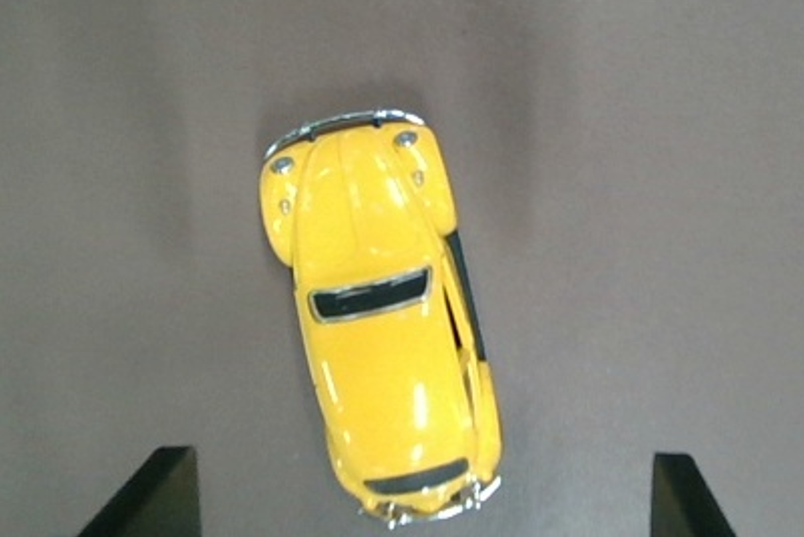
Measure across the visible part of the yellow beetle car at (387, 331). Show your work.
Actual size ≈ 10.8 cm
Endpoints: (334, 117), (434, 517)
Size in the image = √((434 - 334)² + (517 - 117)²) = 412 px
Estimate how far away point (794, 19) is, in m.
0.21
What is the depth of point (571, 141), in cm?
20.8
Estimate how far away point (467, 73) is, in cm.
20.3
